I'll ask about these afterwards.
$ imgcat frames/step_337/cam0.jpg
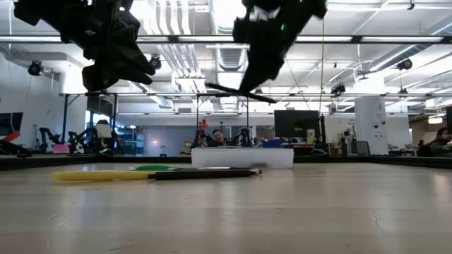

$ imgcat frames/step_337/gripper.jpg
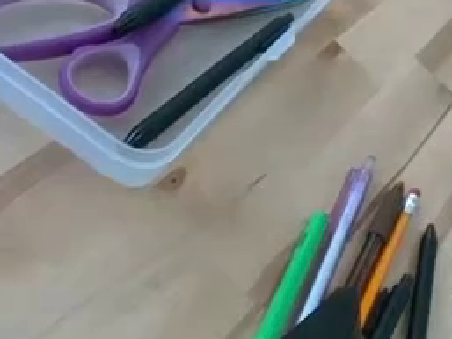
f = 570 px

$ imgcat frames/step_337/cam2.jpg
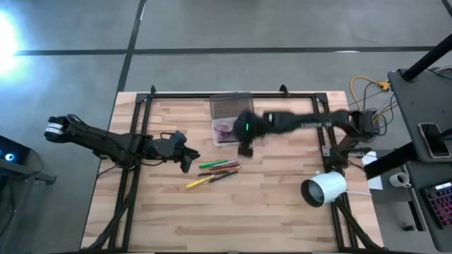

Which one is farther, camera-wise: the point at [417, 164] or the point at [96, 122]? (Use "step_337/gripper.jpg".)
The point at [417, 164].
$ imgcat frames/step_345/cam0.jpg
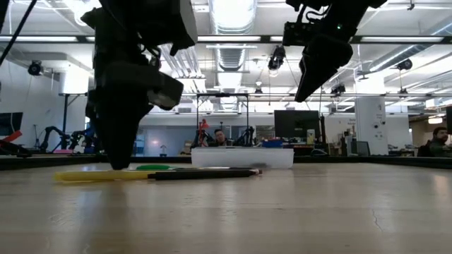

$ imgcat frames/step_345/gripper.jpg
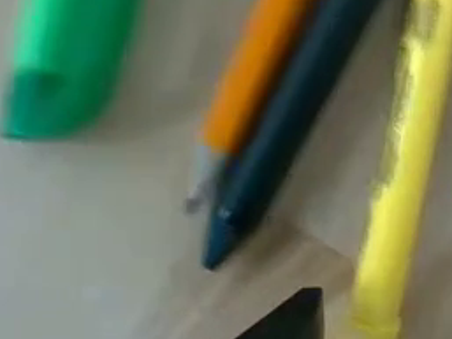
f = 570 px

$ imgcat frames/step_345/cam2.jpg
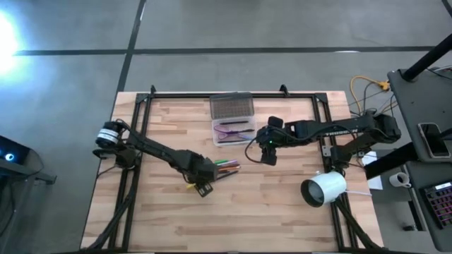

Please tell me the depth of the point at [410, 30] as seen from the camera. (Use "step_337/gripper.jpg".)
42.2 cm.
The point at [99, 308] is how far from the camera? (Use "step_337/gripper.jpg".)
26.8 cm.
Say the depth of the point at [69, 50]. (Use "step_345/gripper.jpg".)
11.4 cm.
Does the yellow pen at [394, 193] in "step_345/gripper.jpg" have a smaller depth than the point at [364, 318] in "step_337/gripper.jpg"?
Yep.
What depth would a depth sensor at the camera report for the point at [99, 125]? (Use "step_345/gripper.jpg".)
13.0 cm.
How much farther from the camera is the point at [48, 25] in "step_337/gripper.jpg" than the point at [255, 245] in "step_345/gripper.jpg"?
20.0 cm.
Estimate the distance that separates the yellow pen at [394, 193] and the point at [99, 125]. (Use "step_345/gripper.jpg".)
6.5 cm.
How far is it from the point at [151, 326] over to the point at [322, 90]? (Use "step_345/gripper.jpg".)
7.2 cm.
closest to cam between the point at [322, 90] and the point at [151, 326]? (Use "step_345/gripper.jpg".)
The point at [322, 90].
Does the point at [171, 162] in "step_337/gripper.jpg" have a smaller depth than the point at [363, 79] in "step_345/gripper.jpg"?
Nope.
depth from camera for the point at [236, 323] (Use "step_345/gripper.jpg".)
13.4 cm.
